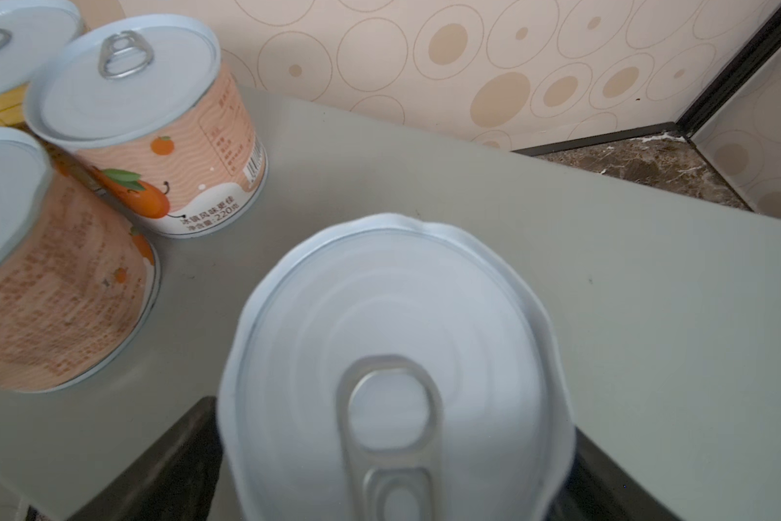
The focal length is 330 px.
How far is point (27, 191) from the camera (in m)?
0.10
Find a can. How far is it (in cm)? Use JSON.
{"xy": [32, 270], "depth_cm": 10.0}
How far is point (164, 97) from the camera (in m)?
0.12
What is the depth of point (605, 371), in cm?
12.4
